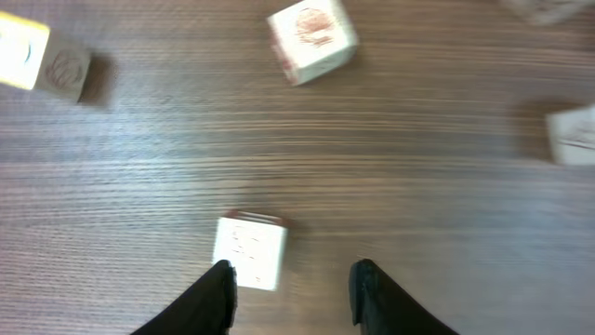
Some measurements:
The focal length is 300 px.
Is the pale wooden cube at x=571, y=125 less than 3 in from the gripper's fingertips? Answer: No
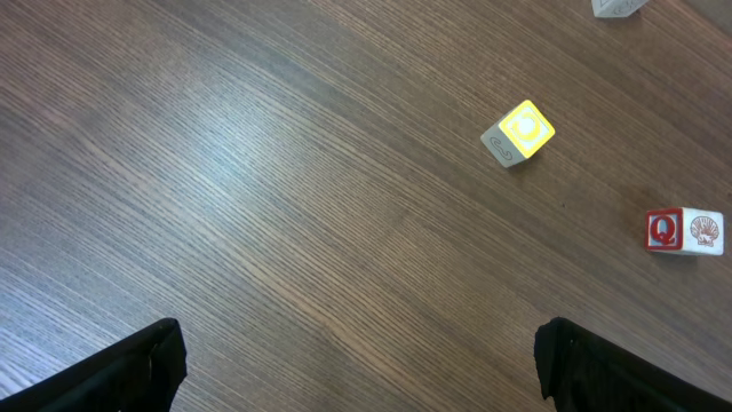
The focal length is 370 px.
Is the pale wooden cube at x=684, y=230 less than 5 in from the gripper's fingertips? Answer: No
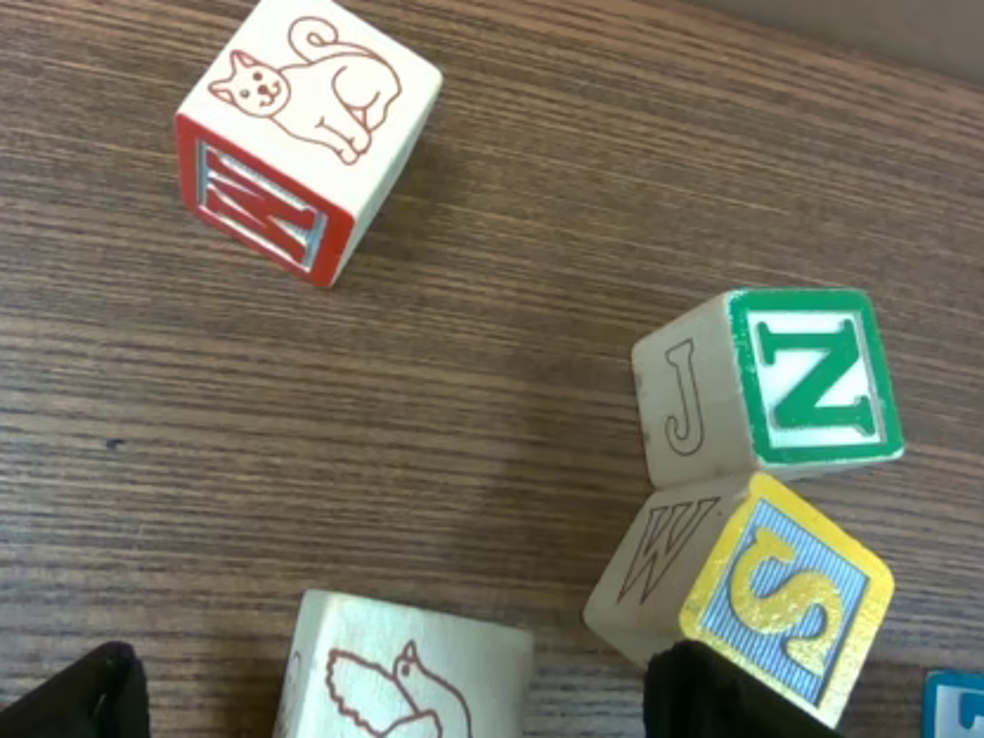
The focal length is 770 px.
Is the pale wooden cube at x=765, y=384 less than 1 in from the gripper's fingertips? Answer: No
